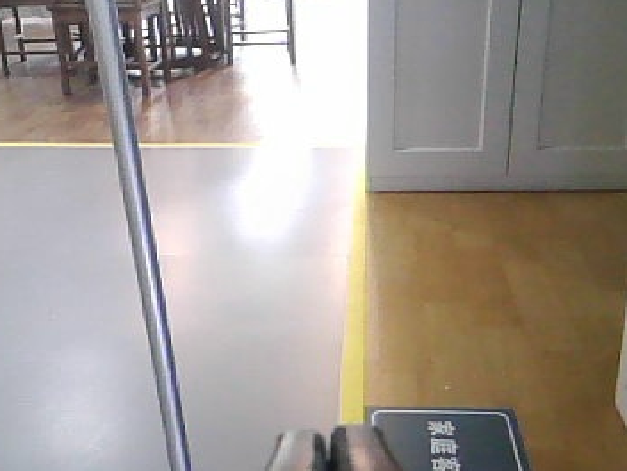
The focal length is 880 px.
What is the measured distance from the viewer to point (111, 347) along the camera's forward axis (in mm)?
2052

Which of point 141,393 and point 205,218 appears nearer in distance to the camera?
point 141,393

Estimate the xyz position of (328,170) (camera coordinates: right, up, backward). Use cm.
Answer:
(5.6, 23.9, -322.2)

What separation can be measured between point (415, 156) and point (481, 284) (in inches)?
29.80

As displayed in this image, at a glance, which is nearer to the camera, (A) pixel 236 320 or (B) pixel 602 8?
(A) pixel 236 320

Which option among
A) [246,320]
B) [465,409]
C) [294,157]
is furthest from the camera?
[294,157]

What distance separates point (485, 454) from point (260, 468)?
0.420 meters

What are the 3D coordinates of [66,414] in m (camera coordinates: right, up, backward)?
(-0.509, -0.370, -1.803)

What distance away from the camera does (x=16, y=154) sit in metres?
3.556

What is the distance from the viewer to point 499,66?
281.0 centimetres

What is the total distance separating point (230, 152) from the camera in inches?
136.68

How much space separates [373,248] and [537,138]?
2.473 feet

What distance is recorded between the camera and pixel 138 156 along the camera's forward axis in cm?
82.7

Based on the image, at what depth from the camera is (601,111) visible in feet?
9.334

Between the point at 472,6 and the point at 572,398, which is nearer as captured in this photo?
the point at 572,398

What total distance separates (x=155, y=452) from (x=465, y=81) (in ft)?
5.520

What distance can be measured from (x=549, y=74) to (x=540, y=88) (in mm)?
51

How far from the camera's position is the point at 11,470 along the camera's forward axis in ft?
5.395

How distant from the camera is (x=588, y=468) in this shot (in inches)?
61.90

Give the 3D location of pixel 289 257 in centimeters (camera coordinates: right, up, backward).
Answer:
(-6.9, -6.4, -249.1)

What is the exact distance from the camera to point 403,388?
1.845 m

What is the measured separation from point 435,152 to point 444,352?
110.0 cm

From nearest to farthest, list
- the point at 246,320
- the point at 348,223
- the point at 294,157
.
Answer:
the point at 246,320 < the point at 348,223 < the point at 294,157
